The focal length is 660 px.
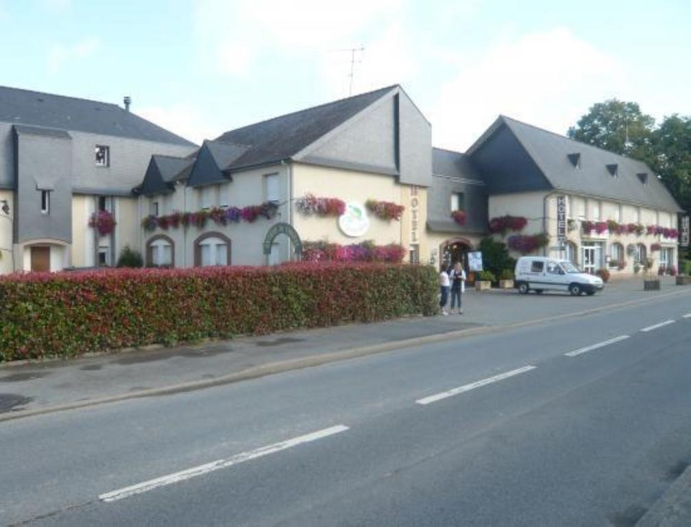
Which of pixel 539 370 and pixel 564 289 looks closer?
pixel 539 370

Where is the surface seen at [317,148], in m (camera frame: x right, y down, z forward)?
(-1.13, -4.54, 26.06)

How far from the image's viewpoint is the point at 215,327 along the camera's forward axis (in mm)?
14203

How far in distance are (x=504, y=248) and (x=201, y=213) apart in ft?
62.5

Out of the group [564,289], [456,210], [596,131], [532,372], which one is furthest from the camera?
[596,131]

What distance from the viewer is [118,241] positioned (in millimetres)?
35281

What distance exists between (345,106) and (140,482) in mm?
26288

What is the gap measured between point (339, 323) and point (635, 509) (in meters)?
12.6

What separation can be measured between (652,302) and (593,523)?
78.8 feet

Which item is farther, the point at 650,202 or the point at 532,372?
the point at 650,202

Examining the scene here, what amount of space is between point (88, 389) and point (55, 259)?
1037 inches

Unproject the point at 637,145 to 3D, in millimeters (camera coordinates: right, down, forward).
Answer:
(27561, -11147, 62125)

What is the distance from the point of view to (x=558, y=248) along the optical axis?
3909 cm

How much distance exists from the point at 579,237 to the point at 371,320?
28.2 m

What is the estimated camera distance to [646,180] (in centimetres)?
5462

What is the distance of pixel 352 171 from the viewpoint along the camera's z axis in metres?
27.5

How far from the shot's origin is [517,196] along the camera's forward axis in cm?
4062

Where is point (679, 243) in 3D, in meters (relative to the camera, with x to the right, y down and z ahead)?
(30.25, -1.83, 59.78)

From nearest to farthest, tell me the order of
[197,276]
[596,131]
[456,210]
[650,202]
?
1. [197,276]
2. [456,210]
3. [650,202]
4. [596,131]

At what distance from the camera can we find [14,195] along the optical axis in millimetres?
31672

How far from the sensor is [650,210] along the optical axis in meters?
52.8

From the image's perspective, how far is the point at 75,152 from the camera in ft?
115

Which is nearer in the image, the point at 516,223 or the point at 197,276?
the point at 197,276
